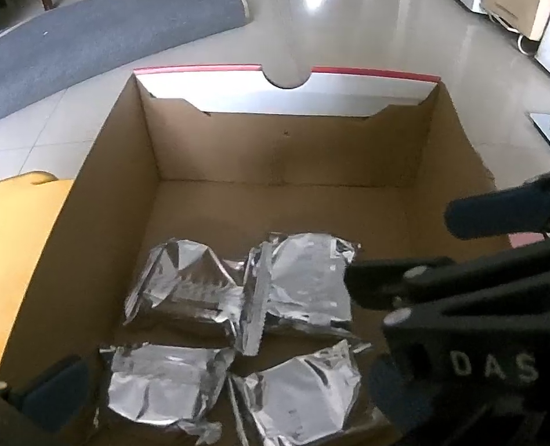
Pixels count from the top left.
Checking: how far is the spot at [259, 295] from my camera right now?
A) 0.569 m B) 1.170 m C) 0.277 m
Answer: C
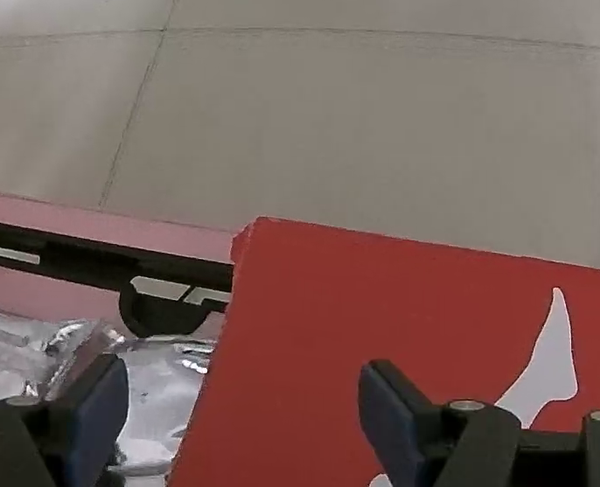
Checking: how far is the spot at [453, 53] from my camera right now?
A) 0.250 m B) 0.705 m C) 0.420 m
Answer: B
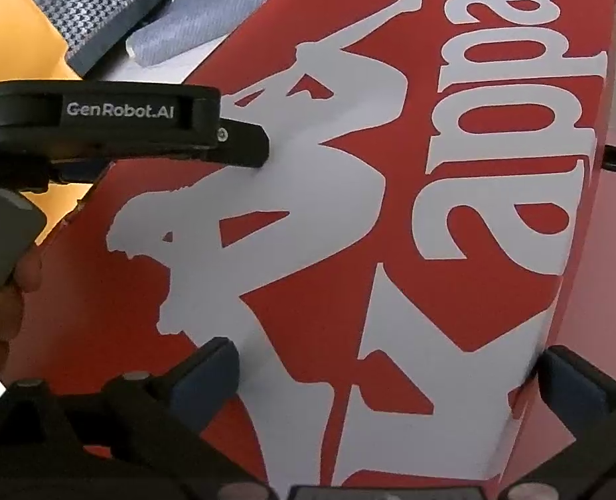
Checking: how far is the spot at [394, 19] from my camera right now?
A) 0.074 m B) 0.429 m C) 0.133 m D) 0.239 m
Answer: D
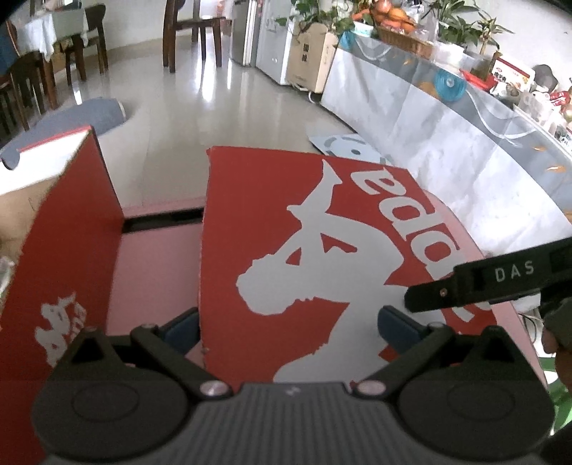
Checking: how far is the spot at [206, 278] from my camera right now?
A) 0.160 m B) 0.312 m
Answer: A
